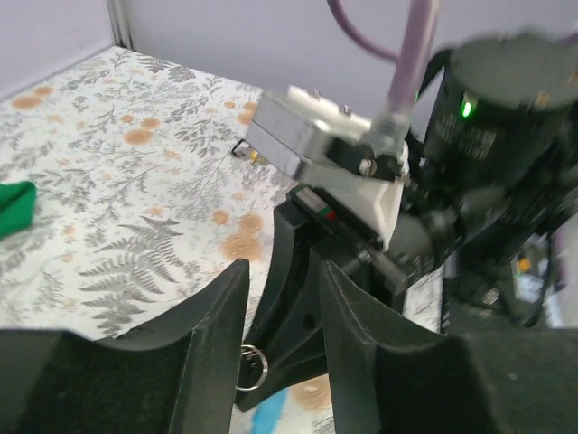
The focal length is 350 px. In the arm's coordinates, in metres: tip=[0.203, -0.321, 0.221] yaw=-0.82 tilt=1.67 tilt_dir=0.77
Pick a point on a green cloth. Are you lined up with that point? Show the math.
Green cloth: pixel (16, 196)
Where the gripper would land, going straight down: (268, 333)
Error right in the image ≈ -0.287 m
Error up in the image ≈ 0.211 m
Image right, in the arm's axes = (cos(yaw), sin(yaw)) = (cos(-0.82), sin(-0.82)) = (0.682, -0.731)
Image up, in the arm's axes = (-sin(yaw), cos(yaw)) = (0.731, 0.682)
Move = error right × image right + error up × image up = -0.287 × (0.682, -0.731) + 0.211 × (0.731, 0.682) = (-0.041, 0.354) m
Goal = tip + move = (0.203, -0.321) + (-0.041, 0.354) = (0.162, 0.033) m
Distance to move = √((-0.041)² + 0.354²) = 0.356 m
Lined up (within 0.02 m)? 0.356 ≥ 0.02, so no
